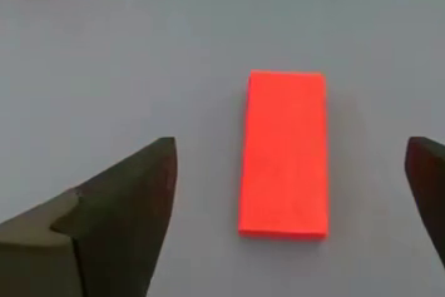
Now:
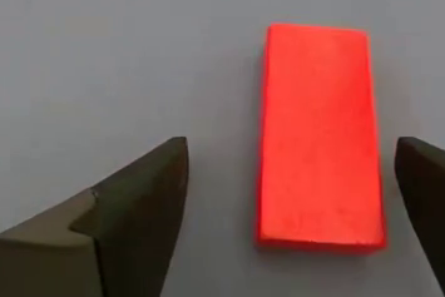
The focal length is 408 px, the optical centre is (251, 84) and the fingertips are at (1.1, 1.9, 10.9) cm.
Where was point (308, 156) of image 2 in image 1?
[277, 169]
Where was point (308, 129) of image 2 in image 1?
[277, 151]
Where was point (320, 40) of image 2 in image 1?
[287, 83]
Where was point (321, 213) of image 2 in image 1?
[285, 211]
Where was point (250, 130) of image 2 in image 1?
[237, 152]
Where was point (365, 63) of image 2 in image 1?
[322, 98]
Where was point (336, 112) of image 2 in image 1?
[299, 135]
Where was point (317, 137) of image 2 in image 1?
[284, 156]
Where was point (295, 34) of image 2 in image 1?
[268, 79]
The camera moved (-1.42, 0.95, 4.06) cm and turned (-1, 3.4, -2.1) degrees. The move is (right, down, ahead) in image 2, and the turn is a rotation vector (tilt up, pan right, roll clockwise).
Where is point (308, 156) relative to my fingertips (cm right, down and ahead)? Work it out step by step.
Match in image 1: (277, 169)
Lens distortion: small
With the camera's turn undone = (277, 169) rotated by (1, -3.4, 2.1) degrees = (250, 162)
Parallax in x = 250 - 308 = -58 px
Pixels from centre = 250 - 251 = -1 px
Depth = (focal length · move right - pixels from centre · move ahead) / parallax = (408 · (-1.42) - (-1) · 4.06) / (-58) = (-579.36 - (-4.06)) / (-58) = -575.3 / (-58) = 9.9 cm
Right of the camera = (x - centre x) · depth / focal length = (308 - 251) · 9.9 / 408 = 1.4 cm
Down from the camera = (y - centre y) · depth / focal length = (156 - 84) · 9.9 / 408 = 1.7 cm
From the fingertips = (right, down, depth) - fingertips = (1.4, 1.7, 9.9) - (1.1, 1.9, 10.9) = (0.3, -0.2, -1.0) cm
Would the fingertips close on that exact spot? yes
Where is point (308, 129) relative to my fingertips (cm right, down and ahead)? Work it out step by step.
Match in image 1: (277, 151)
Lens distortion: small
With the camera's turn undone = (277, 151) rotated by (1, -3.4, 2.1) degrees = (250, 144)
Parallax in x = 250 - 308 = -58 px
Pixels from centre = 250 - 251 = -1 px
Depth = (focal length · move right - pixels from centre · move ahead) / parallax = (408 · (-1.42) - (-1) · 4.06) / (-58) = (-579.36 - (-4.06)) / (-58) = -575.3 / (-58) = 9.9 cm
Right of the camera = (x - centre x) · depth / focal length = (308 - 251) · 9.9 / 408 = 1.4 cm
Down from the camera = (y - centre y) · depth / focal length = (129 - 84) · 9.9 / 408 = 1.1 cm
From the fingertips = (right, down, depth) - fingertips = (1.4, 1.1, 9.9) - (1.1, 1.9, 10.9) = (0.3, -0.8, -1.0) cm
Would the fingertips close on that exact spot? maybe
